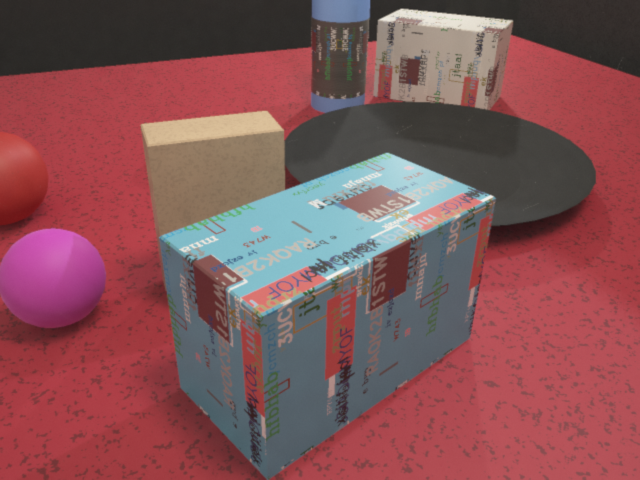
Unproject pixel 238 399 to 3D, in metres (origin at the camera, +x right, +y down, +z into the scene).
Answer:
(-0.030, 0.059, 0.226)

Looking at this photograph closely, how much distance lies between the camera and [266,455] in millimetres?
224

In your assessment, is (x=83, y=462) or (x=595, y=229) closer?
(x=83, y=462)

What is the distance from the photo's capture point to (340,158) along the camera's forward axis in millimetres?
480

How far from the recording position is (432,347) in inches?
11.03

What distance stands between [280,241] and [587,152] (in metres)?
0.380

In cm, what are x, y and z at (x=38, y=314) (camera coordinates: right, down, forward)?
(-13.1, 3.5, 28.4)

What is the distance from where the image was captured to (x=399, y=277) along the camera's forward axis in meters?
0.237

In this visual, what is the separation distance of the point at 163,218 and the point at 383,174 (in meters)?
0.108

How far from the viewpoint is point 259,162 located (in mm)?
298

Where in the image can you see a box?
[441, 58]

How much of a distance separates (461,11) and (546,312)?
58.37 inches

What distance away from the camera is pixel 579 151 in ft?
1.528

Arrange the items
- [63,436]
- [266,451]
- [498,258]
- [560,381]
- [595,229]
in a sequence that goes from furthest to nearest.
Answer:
[595,229], [498,258], [560,381], [63,436], [266,451]

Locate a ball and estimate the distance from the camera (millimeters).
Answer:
(52, 278), 280 millimeters

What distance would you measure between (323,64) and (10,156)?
0.297m

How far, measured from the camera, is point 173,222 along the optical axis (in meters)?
0.297

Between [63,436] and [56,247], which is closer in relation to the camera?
[63,436]

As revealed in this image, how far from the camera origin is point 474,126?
530mm
